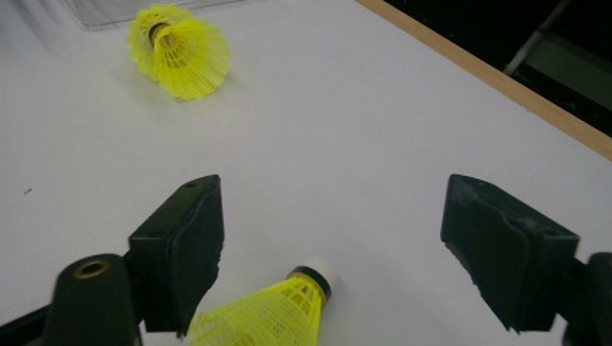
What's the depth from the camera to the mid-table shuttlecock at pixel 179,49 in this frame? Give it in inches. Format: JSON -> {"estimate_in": 11.1}
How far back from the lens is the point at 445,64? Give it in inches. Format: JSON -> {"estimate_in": 15.7}
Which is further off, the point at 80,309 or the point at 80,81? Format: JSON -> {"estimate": "point at 80,81"}
